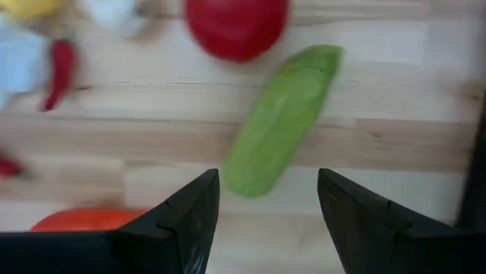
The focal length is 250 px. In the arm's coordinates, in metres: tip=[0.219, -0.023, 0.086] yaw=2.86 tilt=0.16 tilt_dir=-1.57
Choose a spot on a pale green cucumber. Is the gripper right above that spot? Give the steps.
Pale green cucumber: pixel (282, 142)
Going straight down, the gripper lands at: (265, 149)
Error right in the image ≈ 0.011 m
Error up in the image ≈ 0.004 m
Image right, in the arm's axes = (cos(yaw), sin(yaw)) = (cos(2.86), sin(2.86)) = (-0.961, 0.278)
Image up, in the arm's axes = (-sin(yaw), cos(yaw)) = (-0.278, -0.961)
Move = error right × image right + error up × image up = 0.011 × (-0.961, 0.278) + 0.004 × (-0.278, -0.961) = (-0.012, -0.001) m
Goal = tip + move = (0.219, -0.023) + (-0.012, -0.001) = (0.207, -0.024) m
Distance to move = √((-0.012)² + (-0.001)²) = 0.012 m
Lined up (within 0.02 m)? 0.012 < 0.02, so yes
